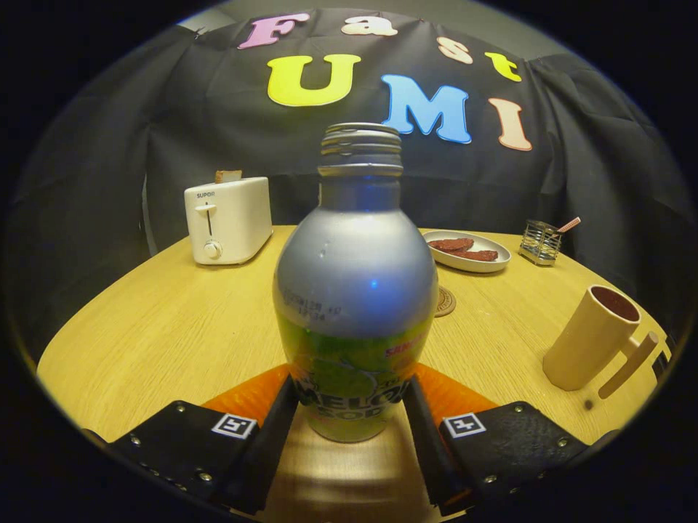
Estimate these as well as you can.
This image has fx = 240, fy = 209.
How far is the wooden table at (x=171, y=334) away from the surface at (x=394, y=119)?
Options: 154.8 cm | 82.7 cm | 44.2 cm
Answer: 82.7 cm
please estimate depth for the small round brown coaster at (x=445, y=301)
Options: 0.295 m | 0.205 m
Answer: 0.295 m
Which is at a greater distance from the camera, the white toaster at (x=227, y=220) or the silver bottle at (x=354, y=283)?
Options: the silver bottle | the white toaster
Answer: the white toaster
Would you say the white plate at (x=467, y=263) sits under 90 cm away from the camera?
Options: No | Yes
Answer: Yes
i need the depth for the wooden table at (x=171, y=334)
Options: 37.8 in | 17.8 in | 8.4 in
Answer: 8.4 in
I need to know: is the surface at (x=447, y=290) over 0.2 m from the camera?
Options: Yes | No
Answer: Yes
